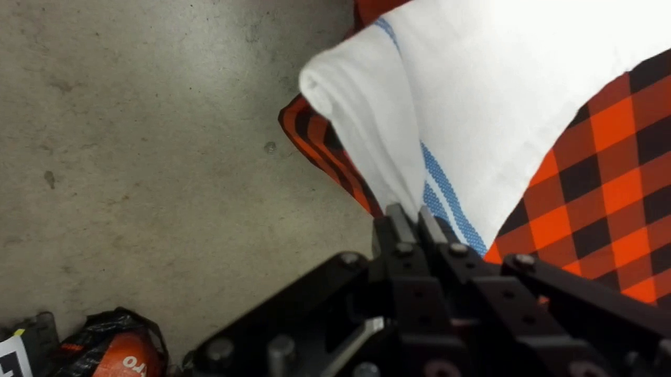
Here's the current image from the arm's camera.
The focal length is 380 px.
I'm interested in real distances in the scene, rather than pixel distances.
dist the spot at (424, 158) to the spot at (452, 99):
0.030 m.
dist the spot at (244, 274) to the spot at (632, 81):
1.158 m.
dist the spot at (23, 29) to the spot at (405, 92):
1.126 m.
